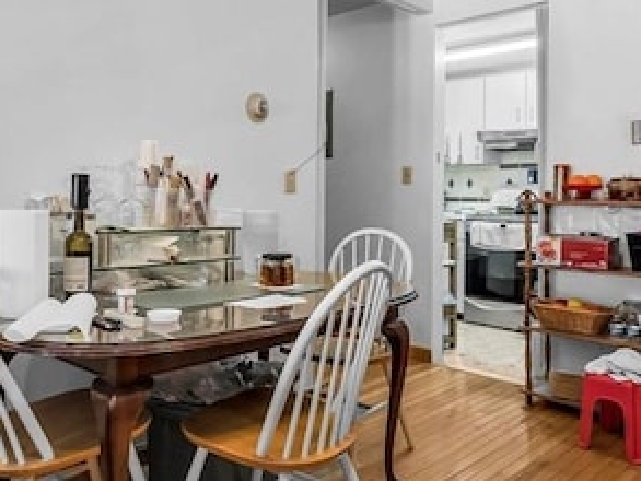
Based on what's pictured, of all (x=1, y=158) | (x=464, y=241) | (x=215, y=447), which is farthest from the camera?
(x=464, y=241)

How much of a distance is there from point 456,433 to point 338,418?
4.84 ft

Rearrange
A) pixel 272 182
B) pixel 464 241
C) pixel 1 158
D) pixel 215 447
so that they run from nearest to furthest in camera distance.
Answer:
pixel 215 447 < pixel 1 158 < pixel 272 182 < pixel 464 241

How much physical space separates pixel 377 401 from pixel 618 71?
83.5 inches

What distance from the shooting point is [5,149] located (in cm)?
215

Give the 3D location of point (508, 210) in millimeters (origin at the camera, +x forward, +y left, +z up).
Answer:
(5806, -1700, 285)

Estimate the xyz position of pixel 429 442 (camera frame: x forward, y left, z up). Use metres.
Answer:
(2.90, -0.48, -0.88)

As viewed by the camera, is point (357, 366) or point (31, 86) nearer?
point (357, 366)

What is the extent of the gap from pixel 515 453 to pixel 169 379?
1506 millimetres

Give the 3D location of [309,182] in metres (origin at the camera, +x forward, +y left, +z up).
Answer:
(3.29, 0.06, 0.31)

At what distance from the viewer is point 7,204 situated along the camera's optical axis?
2.16 m

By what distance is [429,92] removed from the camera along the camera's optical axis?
4.04 meters

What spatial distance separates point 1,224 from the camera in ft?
5.70

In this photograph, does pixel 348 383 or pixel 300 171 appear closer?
pixel 348 383

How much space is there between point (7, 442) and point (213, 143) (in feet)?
5.07

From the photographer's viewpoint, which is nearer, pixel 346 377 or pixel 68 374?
pixel 346 377

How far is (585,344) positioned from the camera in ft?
11.4

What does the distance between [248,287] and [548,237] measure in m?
1.96

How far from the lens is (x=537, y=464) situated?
2691 millimetres

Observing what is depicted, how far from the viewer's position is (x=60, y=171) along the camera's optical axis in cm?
229

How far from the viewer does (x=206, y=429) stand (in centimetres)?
177

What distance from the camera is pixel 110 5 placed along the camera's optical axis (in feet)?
7.89

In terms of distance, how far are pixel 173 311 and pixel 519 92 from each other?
4794mm
